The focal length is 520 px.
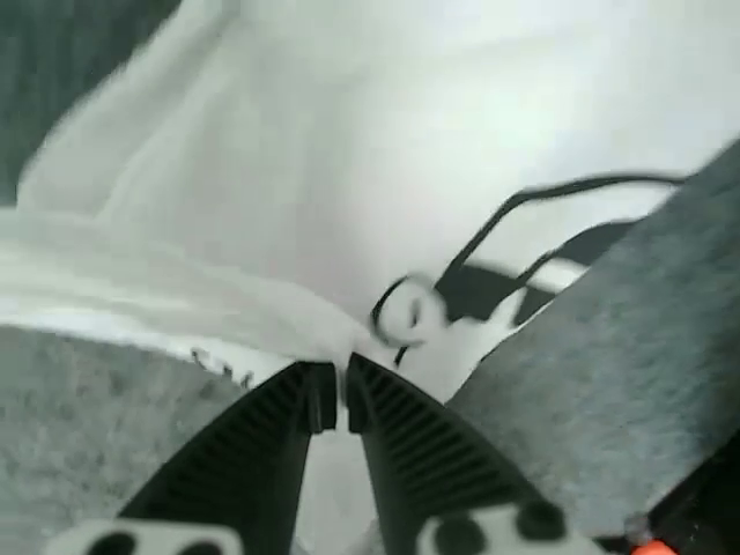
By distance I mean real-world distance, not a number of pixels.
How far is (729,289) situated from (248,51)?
0.606ft

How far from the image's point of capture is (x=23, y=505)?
0.760 feet

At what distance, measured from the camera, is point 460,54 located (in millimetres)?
151

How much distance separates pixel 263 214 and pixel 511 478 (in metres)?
0.108

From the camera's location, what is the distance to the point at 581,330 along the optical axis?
198mm

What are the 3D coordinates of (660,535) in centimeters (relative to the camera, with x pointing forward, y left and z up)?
(24.4, -13.7, -12.0)

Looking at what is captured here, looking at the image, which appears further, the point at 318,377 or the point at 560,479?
the point at 560,479

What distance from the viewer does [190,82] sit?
14.7 cm

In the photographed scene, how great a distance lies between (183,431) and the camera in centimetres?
21.5

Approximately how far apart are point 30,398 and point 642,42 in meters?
0.246

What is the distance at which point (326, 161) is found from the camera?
15.6cm

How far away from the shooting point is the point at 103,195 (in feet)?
0.519

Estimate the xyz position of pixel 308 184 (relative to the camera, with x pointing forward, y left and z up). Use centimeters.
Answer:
(15.9, 1.8, 2.9)

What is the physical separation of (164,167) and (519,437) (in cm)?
17.3

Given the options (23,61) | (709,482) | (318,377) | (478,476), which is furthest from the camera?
(709,482)

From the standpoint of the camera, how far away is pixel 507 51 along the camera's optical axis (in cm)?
14.9

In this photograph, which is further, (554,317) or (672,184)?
(554,317)
